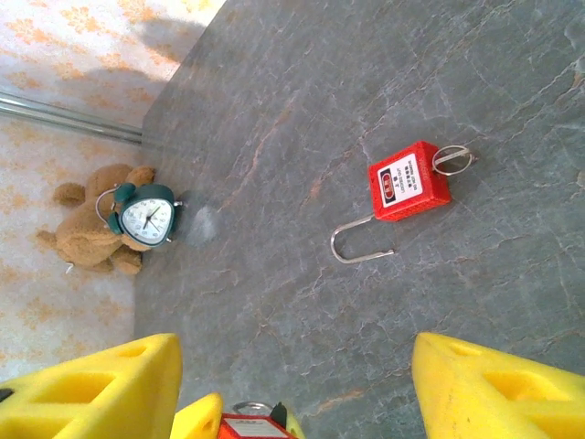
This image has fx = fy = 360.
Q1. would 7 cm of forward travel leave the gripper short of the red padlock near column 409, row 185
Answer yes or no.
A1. Yes

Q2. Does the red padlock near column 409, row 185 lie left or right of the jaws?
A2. right

